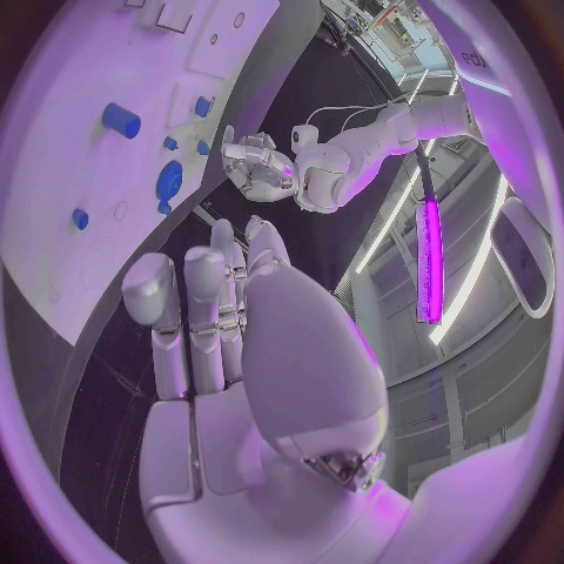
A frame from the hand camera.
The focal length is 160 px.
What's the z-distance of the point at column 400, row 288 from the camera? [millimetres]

2537 mm.

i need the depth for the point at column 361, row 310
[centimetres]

219.5 cm.

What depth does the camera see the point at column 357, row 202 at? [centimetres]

115.2 cm.

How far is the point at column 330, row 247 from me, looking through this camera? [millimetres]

1289 mm.

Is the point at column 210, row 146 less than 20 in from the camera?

Yes.

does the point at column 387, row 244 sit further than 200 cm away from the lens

Yes.

